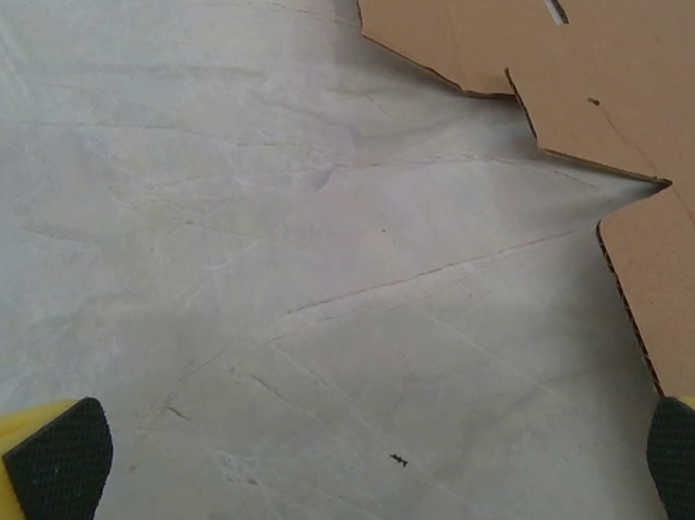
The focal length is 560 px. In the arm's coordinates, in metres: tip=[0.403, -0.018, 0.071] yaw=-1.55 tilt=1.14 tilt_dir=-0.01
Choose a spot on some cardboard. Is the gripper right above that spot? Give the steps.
Cardboard: pixel (685, 71)
Going straight down, the gripper lands at: (364, 501)
Error right in the picture ≈ 0.140 m
Error up in the picture ≈ 0.169 m
Picture right, in the arm's axes = (cos(yaw), sin(yaw)) = (cos(-1.55), sin(-1.55)) = (0.021, -1.000)
Picture up, in the arm's axes = (-sin(yaw), cos(yaw)) = (1.000, 0.021)
Move = error right × picture right + error up × picture up = 0.140 × (0.021, -1.000) + 0.169 × (1.000, 0.021) = (0.172, -0.136) m
Target = tip + move = (0.403, -0.018) + (0.172, -0.136) = (0.575, -0.154) m
Length of the move = √(0.172² + (-0.136)²) = 0.219 m
Lined up (within 0.02 m)? 0.219 ≥ 0.02, so no
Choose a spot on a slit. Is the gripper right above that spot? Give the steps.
Slit: pixel (554, 6)
Going straight down, the gripper lands at: (364, 501)
Error right in the picture ≈ 0.091 m
Error up in the picture ≈ 0.217 m
Picture right, in the arm's axes = (cos(yaw), sin(yaw)) = (cos(-1.55), sin(-1.55)) = (0.021, -1.000)
Picture up, in the arm's axes = (-sin(yaw), cos(yaw)) = (1.000, 0.021)
Move = error right × picture right + error up × picture up = 0.091 × (0.021, -1.000) + 0.217 × (1.000, 0.021) = (0.219, -0.086) m
Target = tip + move = (0.403, -0.018) + (0.219, -0.086) = (0.622, -0.104) m
Length of the move = √(0.219² + (-0.086)²) = 0.235 m
Lined up (within 0.02 m)? 0.235 ≥ 0.02, so no
